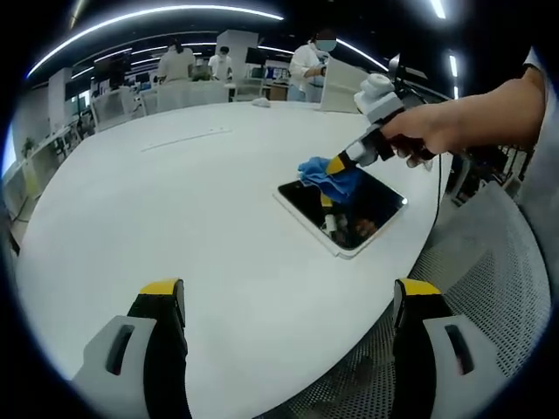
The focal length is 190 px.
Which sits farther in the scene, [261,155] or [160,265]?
[261,155]

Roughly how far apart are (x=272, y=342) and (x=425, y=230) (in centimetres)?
32.2

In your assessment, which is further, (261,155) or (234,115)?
(234,115)

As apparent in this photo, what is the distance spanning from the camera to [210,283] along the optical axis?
17.2 centimetres

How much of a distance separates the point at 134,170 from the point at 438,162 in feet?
3.974

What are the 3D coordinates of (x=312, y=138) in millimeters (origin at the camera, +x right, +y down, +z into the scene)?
(80, -224, 565)

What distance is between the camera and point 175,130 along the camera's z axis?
1.795ft

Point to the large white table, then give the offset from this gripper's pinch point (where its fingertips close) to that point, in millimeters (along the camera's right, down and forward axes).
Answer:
(175,201), offset (-180, -62, 139)

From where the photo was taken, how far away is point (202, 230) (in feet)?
0.742

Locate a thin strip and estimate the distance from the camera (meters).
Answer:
[185, 140], 0.472 meters

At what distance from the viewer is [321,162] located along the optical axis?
13.54 inches

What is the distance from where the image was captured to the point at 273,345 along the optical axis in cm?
13.3

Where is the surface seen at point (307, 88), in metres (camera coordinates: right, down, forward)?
(0.180, -1.053, 1.387)

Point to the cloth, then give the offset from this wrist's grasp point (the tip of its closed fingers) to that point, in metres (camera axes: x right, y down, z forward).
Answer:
(322, 175), offset (0.068, -0.112, 0.212)

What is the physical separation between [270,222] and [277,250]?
49 mm

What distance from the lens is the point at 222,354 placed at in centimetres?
11.7

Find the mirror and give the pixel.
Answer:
(342, 213)

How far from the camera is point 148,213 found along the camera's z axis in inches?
9.14

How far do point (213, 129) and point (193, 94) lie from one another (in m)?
0.678

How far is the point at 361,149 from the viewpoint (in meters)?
0.263

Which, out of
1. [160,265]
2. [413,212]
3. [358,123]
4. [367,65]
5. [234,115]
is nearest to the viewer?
[160,265]
